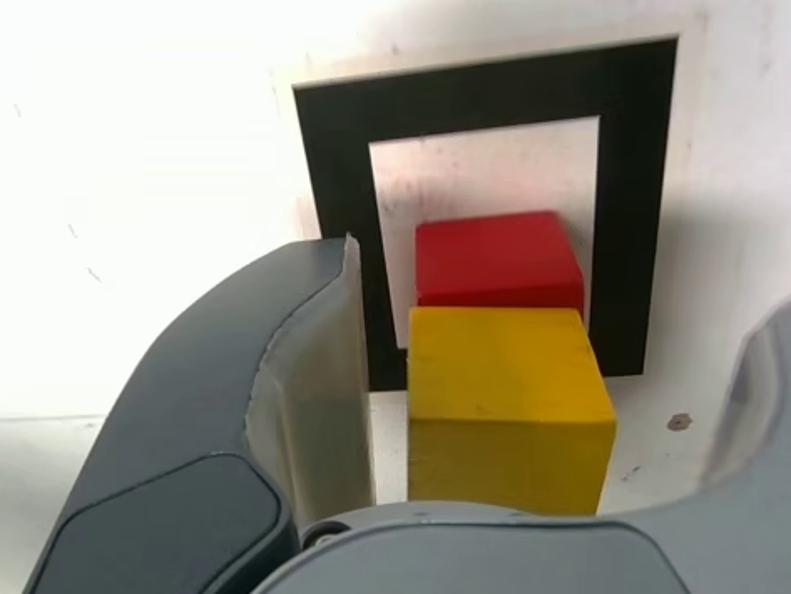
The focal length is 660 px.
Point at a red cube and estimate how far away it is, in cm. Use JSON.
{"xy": [499, 261], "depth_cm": 16.6}
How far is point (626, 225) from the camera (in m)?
0.186
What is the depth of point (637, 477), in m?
0.239
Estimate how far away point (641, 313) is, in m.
0.202
